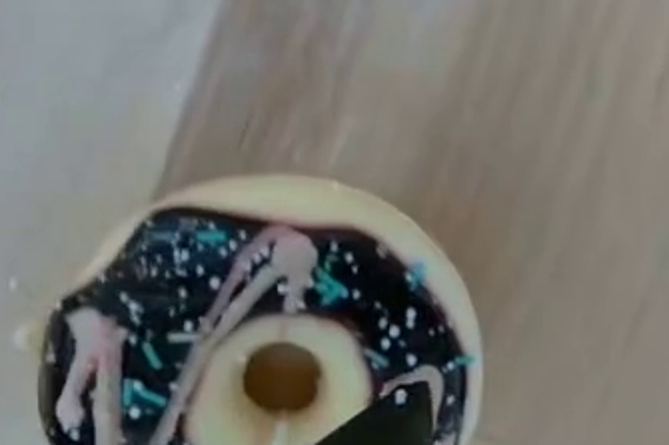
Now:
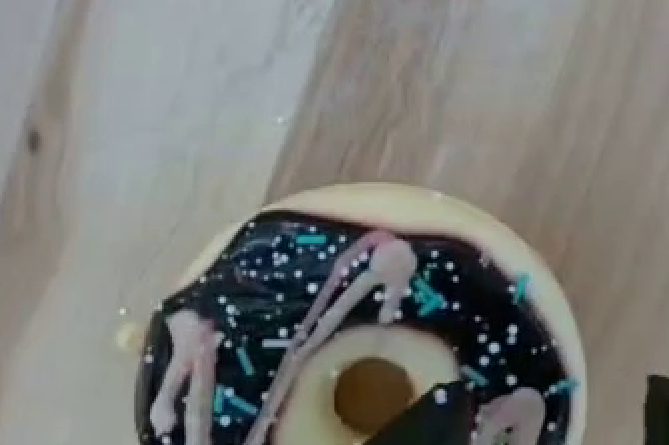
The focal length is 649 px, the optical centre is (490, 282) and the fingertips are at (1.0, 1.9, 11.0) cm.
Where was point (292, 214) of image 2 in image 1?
[191, 211]
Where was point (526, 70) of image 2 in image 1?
[427, 45]
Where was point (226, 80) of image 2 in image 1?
[118, 50]
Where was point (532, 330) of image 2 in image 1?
[429, 313]
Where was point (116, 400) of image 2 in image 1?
[10, 385]
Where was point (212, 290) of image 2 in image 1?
[113, 288]
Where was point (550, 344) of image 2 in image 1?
[446, 325]
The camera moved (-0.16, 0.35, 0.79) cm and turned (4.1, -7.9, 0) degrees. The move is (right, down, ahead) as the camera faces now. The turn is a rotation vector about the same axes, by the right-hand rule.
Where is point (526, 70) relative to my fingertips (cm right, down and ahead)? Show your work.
In image 1: (427, 45)
Lens distortion: small
Without the rotation = (427, 45) rotated by (-4.1, 7.9, 0) degrees = (517, 97)
Shift in y = 97 − 70 = 27 px
Pixels from centre = 97 − 282 = -185 px
Depth = (focal length × move down − pixels from centre × move ahead) / shift = (649 × 0.35 − (-185) × 0.79) / 27 = (227.15 − (-146.15)) / 27 = 373.3 / 27 = 13.8 cm
Right of the camera = (x − centre x) × depth / focal length = (526 − 490) × 13.8 / 649 = 0.8 cm
Down from the camera = (y − centre y) × depth / focal length = (70 − 282) × 13.8 / 649 = -4.5 cm
Offset = (right, down, depth) − fingertips = (0.8, -4.5, 13.8) − (1.0, 1.9, 11.0) = (-0.2, -6.4, 2.8) cm
Between the fingers? no
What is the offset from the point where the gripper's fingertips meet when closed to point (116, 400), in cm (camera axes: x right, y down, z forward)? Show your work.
In image 1: (10, 385)
Lens distortion: too large to triangulate
Depth by eye ≈ 13.8 cm
Right of the camera = (x − centre x) × depth / focal length = (116 − 490) × 13.8 / 649 = -8.0 cm
Down from the camera = (y − centre y) × depth / focal length = (400 − 282) × 13.8 / 649 = 2.5 cm
Offset = (right, down, depth) − fingertips = (-8.0, 2.5, 13.8) − (1.0, 1.9, 11.0) = (-9.0, 0.6, 2.8) cm
Between the fingers? no
